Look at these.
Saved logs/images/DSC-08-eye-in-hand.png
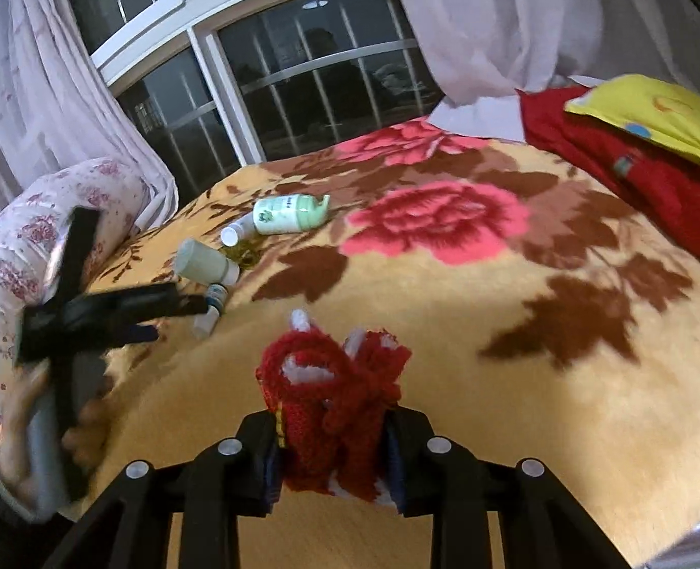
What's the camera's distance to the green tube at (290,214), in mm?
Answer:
361
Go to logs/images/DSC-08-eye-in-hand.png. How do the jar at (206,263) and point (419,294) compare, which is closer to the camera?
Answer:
point (419,294)
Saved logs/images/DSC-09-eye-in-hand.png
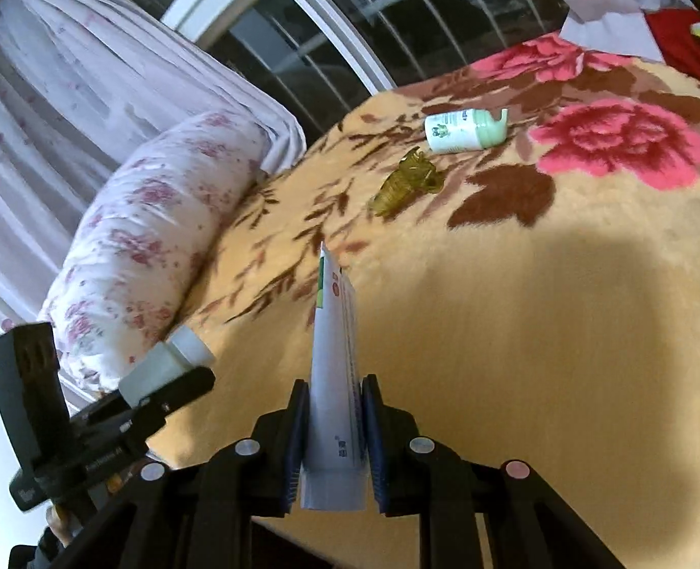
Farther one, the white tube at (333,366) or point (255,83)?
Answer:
point (255,83)
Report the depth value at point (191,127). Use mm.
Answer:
605
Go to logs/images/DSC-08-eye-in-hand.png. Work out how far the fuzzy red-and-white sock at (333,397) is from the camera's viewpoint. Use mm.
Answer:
93
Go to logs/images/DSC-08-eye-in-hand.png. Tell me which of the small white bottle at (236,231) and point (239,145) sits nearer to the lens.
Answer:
small white bottle at (236,231)
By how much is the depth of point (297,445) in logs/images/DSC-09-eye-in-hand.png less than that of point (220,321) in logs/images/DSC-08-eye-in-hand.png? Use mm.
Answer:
210
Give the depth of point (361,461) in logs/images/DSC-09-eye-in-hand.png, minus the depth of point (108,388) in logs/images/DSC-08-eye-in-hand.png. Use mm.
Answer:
-126
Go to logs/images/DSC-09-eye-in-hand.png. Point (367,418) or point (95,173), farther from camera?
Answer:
point (95,173)
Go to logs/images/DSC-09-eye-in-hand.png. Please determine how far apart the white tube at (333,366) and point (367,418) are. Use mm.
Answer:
25
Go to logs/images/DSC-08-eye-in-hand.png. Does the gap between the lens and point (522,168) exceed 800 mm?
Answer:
nope
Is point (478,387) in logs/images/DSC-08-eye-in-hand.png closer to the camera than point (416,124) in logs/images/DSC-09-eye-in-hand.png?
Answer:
yep
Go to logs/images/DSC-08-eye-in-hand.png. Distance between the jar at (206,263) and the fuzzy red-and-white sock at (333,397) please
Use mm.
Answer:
264
